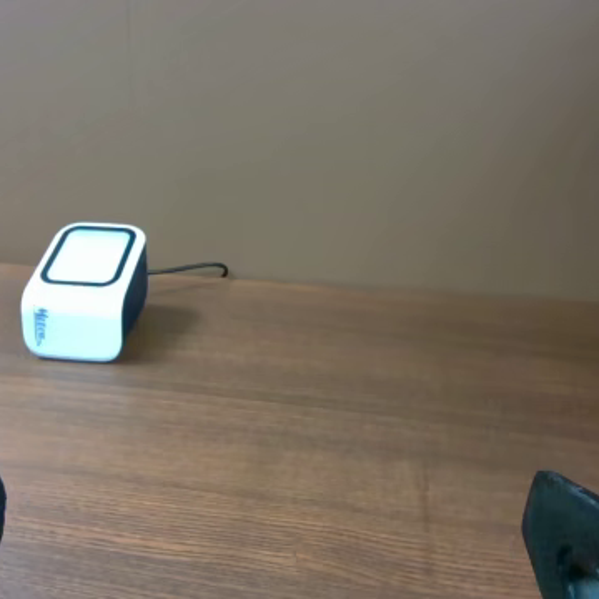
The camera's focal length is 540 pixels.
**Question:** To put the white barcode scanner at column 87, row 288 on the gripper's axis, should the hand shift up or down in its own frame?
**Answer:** Move down.

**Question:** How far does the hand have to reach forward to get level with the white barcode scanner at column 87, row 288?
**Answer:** Approximately 34.4 centimetres.

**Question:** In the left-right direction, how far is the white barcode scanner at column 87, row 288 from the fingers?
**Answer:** 15.2 centimetres left, more or less.

